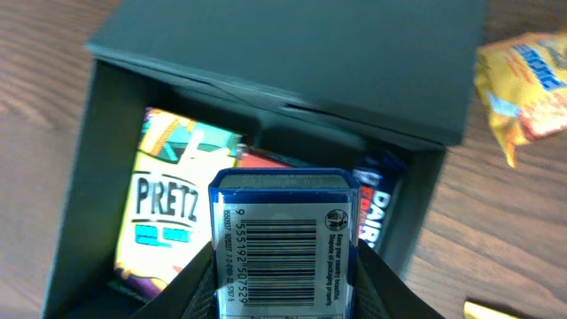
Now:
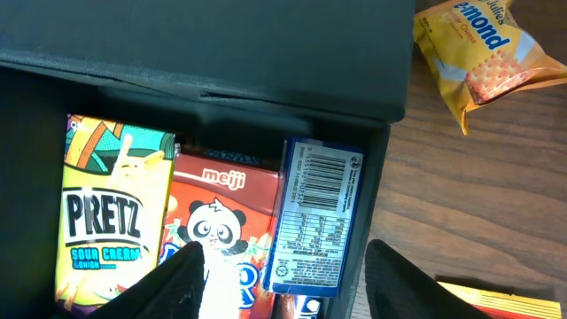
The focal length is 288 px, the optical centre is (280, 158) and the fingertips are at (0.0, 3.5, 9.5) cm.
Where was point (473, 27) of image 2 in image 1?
[530, 68]
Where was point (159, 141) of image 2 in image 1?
[226, 139]
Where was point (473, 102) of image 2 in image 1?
[524, 137]
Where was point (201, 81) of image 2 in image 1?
[286, 94]
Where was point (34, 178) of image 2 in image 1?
[115, 159]
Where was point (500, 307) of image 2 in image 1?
out of view
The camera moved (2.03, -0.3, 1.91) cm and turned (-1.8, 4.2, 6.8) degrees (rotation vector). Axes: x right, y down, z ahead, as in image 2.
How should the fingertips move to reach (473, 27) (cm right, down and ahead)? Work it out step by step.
In image 1: (530, 68)
Lens distortion: small
With the camera's turn undone = (530, 68) rotated by (1.8, -4.2, -6.8) degrees = (486, 37)
Shift in x = 486 − 473 = 13 px
Pixels from centre = 486 − 280 = 206 px
Depth = (focal length × move right − pixels from centre × move ahead) / shift = (288 × 2.03 − 206 × 1.91) / 13 = (584.64 − 393.46) / 13 = 191.18 / 13 = 14.7 cm
Right of the camera = (x − centre x) × depth / focal length = (473 − 280) × 14.7 / 288 = 9.9 cm
Down from the camera = (y − centre y) × depth / focal length = (27 − 158) × 14.7 / 288 = -6.7 cm
From the fingertips = (right, down, depth) − fingertips = (9.9, -6.7, 14.7) − (0.0, 3.5, 9.5) = (9.9, -10.2, 5.2) cm
Would the fingertips close on that exact spot? no
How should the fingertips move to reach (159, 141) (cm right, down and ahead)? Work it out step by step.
In image 1: (226, 139)
Lens distortion: small
With the camera's turn undone = (226, 139) rotated by (1.8, -4.2, -6.8) degrees = (201, 137)
Shift in x = 201 − 159 = 42 px
Pixels from centre = 201 − 280 = -79 px
Depth = (focal length × move right − pixels from centre × move ahead) / shift = (288 × 2.03 − (-79) × 1.91) / 42 = (584.64 − (-150.89)) / 42 = 735.53 / 42 = 17.5 cm
Right of the camera = (x − centre x) × depth / focal length = (159 − 280) × 17.5 / 288 = -7.4 cm
Down from the camera = (y − centre y) × depth / focal length = (141 − 158) × 17.5 / 288 = -1.0 cm
From the fingertips = (right, down, depth) − fingertips = (-7.4, -1.0, 17.5) − (0.0, 3.5, 9.5) = (-7.4, -4.5, 8.0) cm
Would the fingertips close on that exact spot? no
